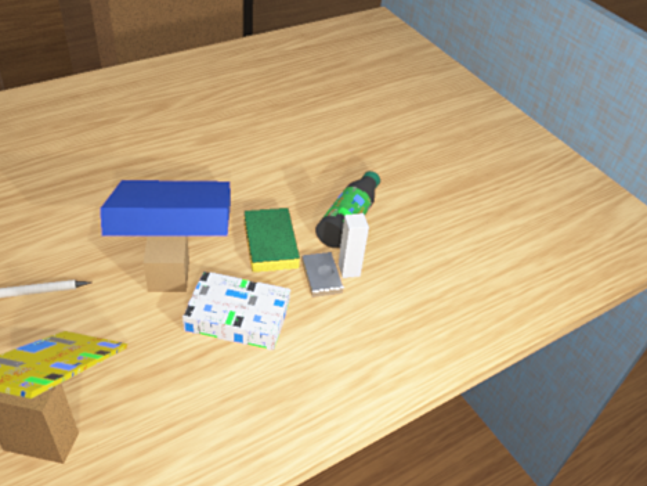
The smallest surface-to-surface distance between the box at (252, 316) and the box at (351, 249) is 9.1 cm.
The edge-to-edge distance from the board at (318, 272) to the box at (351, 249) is 0.7 cm.
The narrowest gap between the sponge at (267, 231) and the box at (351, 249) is 5.8 cm.
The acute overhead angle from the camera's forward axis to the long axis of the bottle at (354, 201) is 22°.
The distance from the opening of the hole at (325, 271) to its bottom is 0.9 cm.
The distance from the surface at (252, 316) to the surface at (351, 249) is 16.7 cm.
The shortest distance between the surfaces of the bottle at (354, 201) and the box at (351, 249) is 2.1 cm.
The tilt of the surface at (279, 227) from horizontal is 0°.
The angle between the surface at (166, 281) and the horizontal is 90°.
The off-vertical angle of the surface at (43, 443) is 0°.
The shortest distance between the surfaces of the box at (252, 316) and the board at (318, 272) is 3.4 cm.
